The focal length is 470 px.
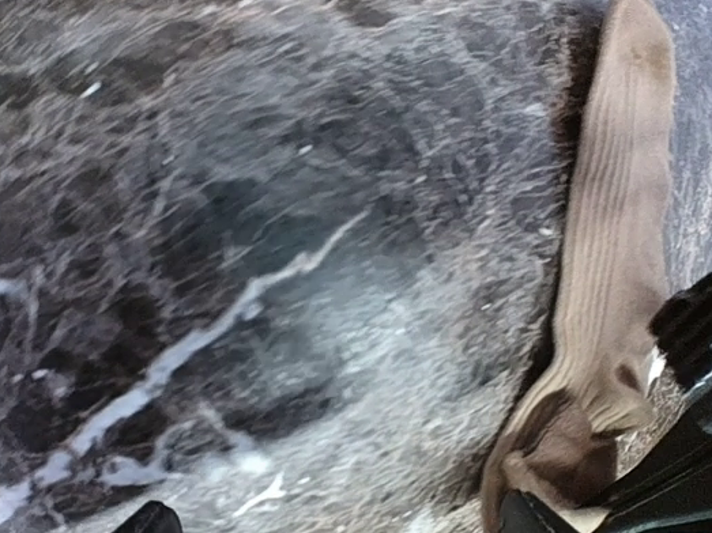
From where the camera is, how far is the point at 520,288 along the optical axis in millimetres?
147

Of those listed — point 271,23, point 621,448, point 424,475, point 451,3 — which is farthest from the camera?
point 621,448

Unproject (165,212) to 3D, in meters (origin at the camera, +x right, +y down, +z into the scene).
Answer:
(-0.041, -0.012, 0.094)

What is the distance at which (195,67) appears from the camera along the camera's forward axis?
91 mm

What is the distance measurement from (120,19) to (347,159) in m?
0.063

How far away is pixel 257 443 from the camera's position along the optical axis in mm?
113

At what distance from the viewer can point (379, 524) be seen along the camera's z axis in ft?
0.449

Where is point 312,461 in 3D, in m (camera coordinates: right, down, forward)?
(-0.012, 0.054, 0.121)

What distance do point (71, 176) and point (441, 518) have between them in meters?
0.158

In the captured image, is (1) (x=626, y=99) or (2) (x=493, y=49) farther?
(1) (x=626, y=99)

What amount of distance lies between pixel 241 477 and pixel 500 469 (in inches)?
3.65

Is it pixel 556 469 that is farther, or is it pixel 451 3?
pixel 556 469

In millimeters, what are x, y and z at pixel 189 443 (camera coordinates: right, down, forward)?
(-40, 44, 104)

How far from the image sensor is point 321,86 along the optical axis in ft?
0.345

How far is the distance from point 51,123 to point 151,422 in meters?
0.071

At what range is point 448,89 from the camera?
122 mm

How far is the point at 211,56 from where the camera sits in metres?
0.092

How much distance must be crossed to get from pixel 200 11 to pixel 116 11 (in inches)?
0.74

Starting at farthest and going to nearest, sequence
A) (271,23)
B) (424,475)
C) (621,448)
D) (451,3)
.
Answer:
(621,448) → (424,475) → (451,3) → (271,23)

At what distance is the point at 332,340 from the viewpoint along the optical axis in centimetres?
11.8

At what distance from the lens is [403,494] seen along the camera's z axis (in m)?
0.139

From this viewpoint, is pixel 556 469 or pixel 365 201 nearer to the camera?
pixel 365 201

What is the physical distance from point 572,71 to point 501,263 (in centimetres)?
7.6
